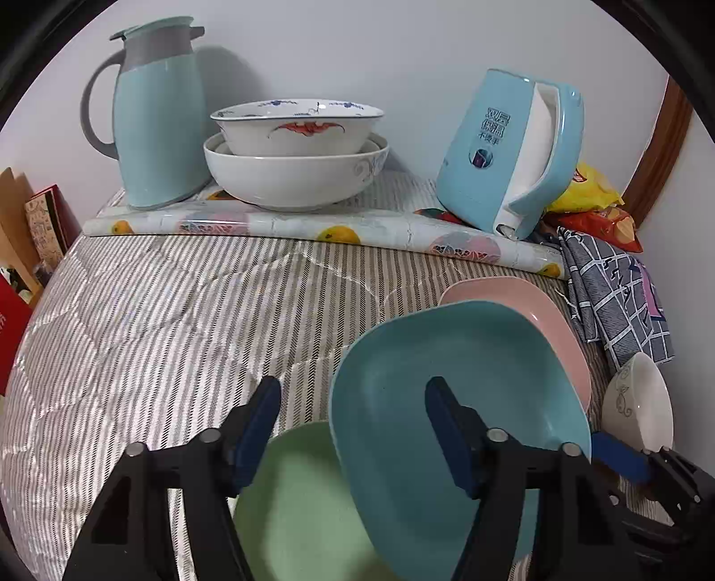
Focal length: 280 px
distance from camera to the point at (384, 184)?
339 millimetres

I want to know how far the point at (207, 193) is from the camera.
283 millimetres

In terms of distance from the camera, does the point at (270, 169) exceed the point at (288, 459)? Return a boolean.
true

What's the depth of the point at (324, 145) in this frame?
197 millimetres

Depth estimate for the point at (374, 428), please.
127 millimetres

What's the camera depth reading for the point at (226, 301)?
199 millimetres

How far from the point at (374, 428) is the point at (207, 193)?
319 millimetres

